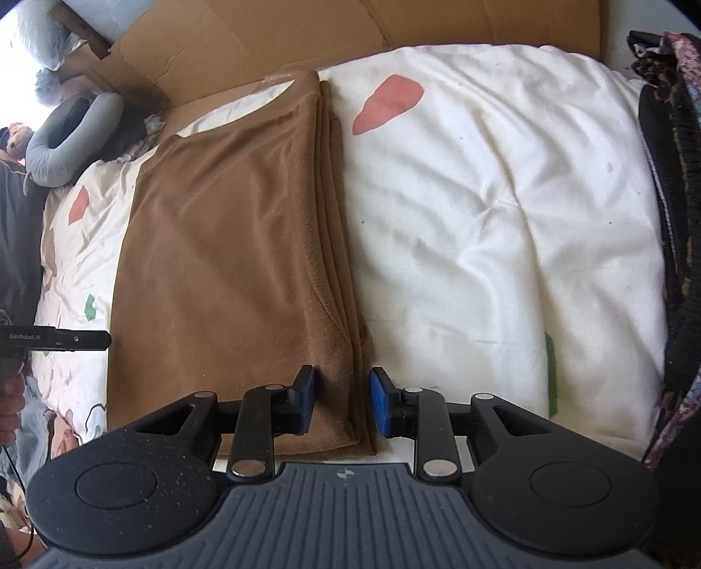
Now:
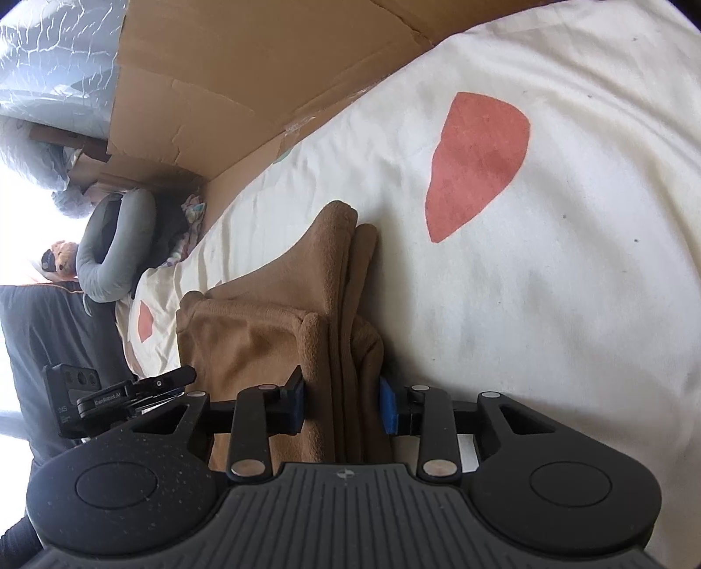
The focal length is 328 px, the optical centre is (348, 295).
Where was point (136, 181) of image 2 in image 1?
[113, 87]
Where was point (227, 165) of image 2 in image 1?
[199, 95]
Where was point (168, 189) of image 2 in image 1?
[136, 103]
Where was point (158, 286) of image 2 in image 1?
[104, 176]
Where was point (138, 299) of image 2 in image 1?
[79, 184]
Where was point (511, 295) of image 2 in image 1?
[390, 155]
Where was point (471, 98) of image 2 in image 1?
[399, 78]
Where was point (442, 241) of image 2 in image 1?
[358, 134]
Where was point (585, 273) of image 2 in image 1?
[430, 147]
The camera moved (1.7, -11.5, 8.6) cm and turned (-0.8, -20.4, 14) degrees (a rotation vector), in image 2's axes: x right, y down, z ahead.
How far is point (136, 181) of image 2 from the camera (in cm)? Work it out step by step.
Match in image 1: (113, 87)
Lens distortion: too large to triangulate
Estimated depth ≈ 53.3 cm
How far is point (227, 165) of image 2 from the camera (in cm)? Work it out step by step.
Match in image 1: (199, 95)
Lens distortion: too large to triangulate
Estimated depth ≈ 47.4 cm
